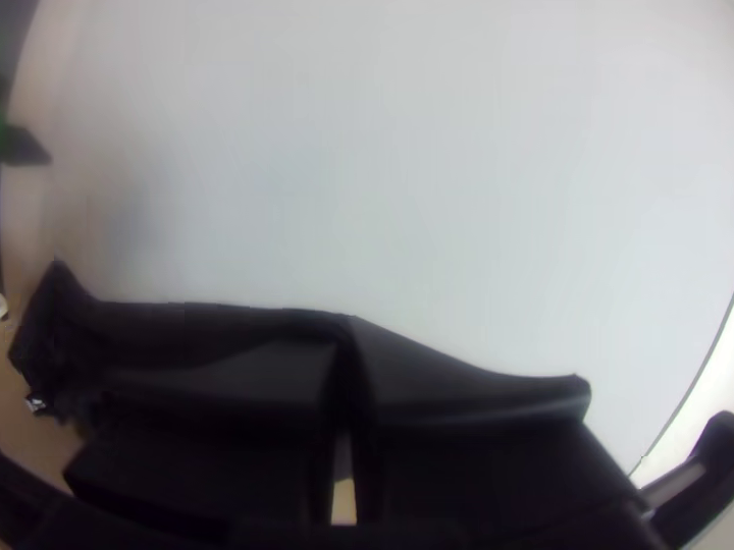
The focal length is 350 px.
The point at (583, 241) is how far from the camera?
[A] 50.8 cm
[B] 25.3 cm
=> A
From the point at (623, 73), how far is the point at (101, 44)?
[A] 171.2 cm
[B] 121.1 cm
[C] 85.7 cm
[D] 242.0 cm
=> B
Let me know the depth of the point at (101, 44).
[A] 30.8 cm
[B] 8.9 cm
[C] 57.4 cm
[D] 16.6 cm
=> C
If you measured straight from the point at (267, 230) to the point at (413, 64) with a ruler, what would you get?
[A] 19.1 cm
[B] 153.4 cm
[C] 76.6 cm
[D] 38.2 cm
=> D
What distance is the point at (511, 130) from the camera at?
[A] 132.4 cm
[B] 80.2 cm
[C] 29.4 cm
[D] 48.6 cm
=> D
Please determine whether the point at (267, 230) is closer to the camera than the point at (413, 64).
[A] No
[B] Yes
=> A
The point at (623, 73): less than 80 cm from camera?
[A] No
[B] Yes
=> B
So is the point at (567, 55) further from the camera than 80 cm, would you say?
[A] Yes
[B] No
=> B
